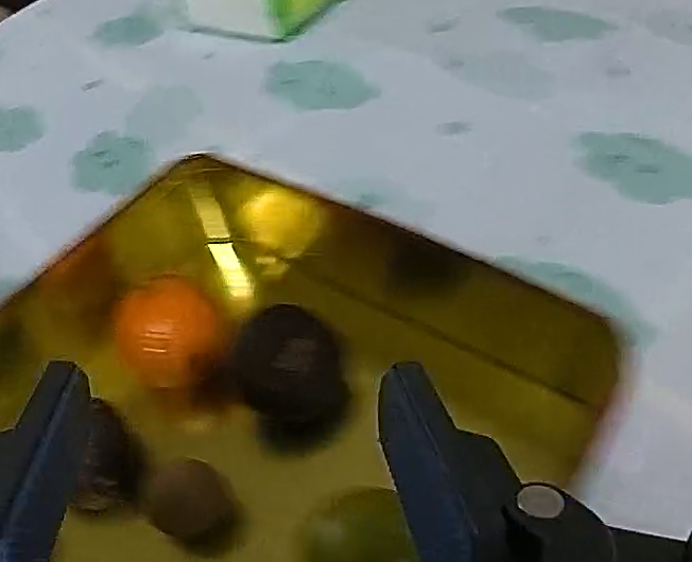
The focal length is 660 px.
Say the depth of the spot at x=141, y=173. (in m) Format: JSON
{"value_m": 0.317}

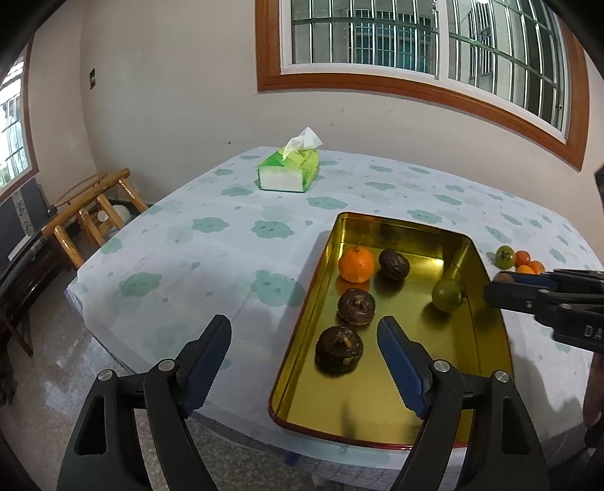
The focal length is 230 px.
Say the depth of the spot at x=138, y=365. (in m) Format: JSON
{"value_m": 0.163}

